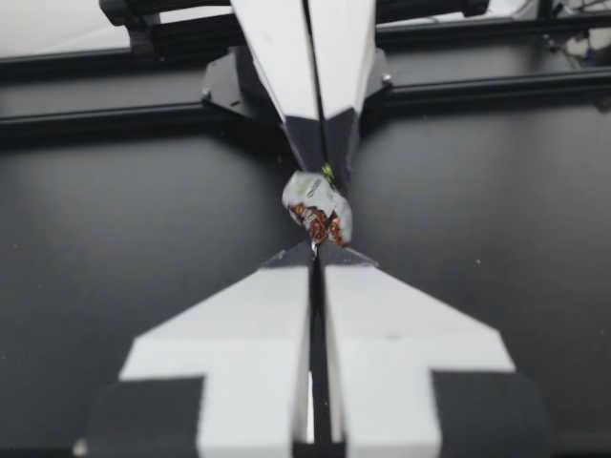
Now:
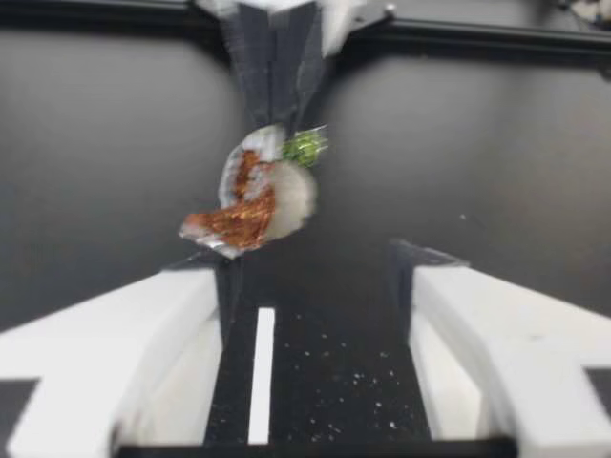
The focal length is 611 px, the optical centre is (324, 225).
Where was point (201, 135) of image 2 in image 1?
[230, 219]
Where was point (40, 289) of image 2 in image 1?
[101, 378]
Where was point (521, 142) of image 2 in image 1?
[528, 183]
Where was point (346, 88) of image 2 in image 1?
[357, 156]
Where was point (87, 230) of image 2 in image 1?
[136, 319]
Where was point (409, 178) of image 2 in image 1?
[424, 232]
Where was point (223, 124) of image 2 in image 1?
[249, 206]
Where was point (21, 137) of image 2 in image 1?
[71, 243]
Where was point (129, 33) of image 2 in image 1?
[156, 136]
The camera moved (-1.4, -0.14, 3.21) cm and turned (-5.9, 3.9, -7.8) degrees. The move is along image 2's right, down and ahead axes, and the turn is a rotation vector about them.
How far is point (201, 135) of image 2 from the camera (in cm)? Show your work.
In image 1: (230, 219)
Lens distortion: small
With the camera's turn undone = (230, 219) rotated by (5.9, -3.9, 7.8) degrees = (192, 140)
Disparity in x = 192 - 201 = -9 px, too small to triangulate
Depth ≈ 45.5 cm
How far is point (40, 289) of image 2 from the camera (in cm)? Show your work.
In image 1: (101, 378)
Lens distortion: small
With the camera's turn undone = (101, 378) rotated by (5.9, -3.9, 7.8) degrees = (42, 282)
Disparity in y = 282 - 289 = -7 px, too small to triangulate
Depth ≈ 34.3 cm
